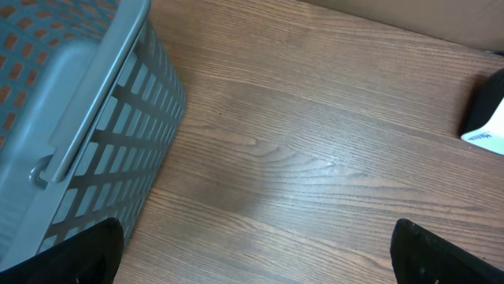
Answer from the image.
Operator: How much do the fingers need to go left or right to get in line with the grey basket near (93,95)?
Robot: Something like 95 mm left.
Operator: Which way, up or down in its own camera frame, should the end effector shift to point directly at the grey basket near (93,95)?
Robot: Up, in the image.
Operator: The grey basket near (93,95): how far in front of the fingers, along the direction the hand points?
Robot: Roughly 77 mm.
